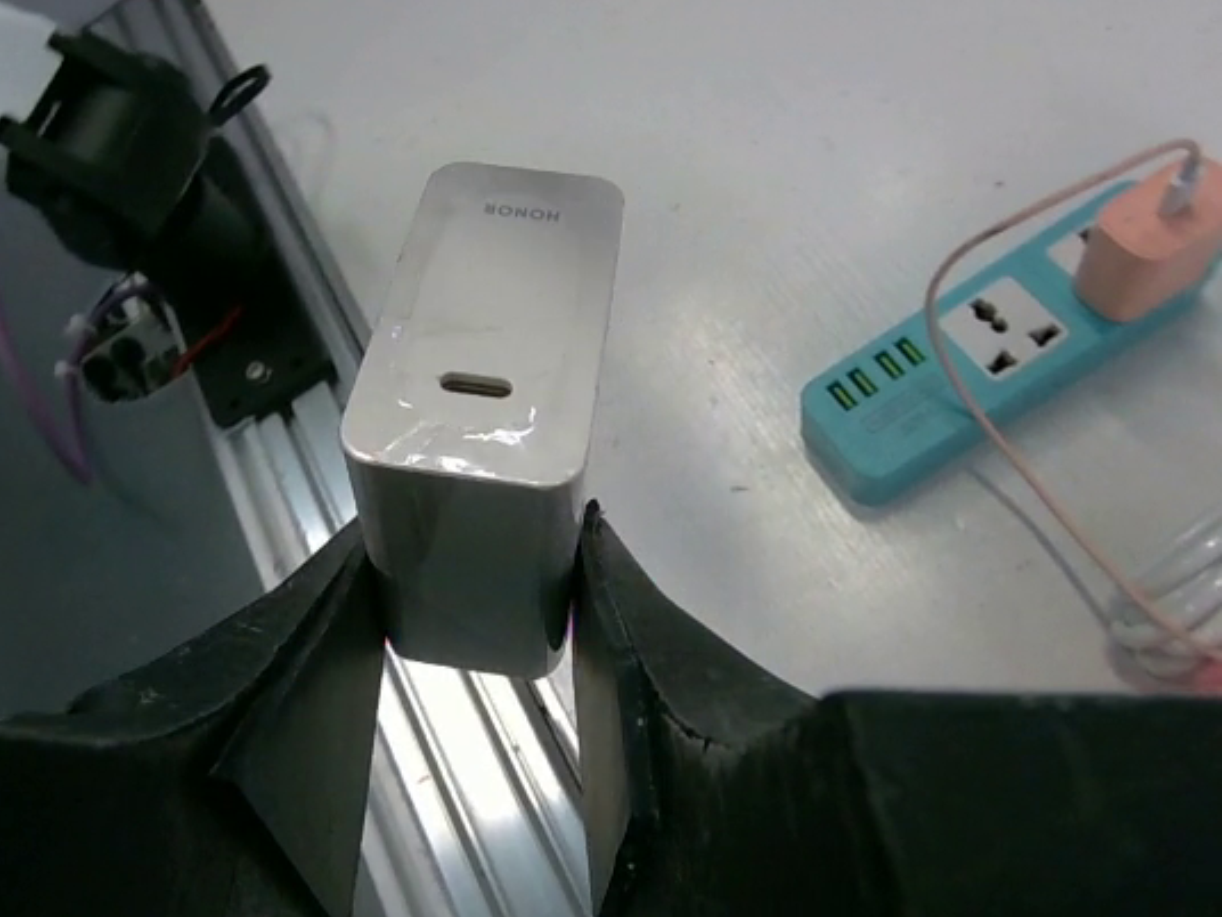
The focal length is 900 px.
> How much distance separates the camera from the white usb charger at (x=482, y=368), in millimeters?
107 mm
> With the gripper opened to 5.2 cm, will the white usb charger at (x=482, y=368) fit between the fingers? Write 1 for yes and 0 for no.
1
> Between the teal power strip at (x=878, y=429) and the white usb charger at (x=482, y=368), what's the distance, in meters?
0.270 m
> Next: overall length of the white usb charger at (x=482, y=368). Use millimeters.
74 mm
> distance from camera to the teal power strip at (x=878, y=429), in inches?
13.2 in
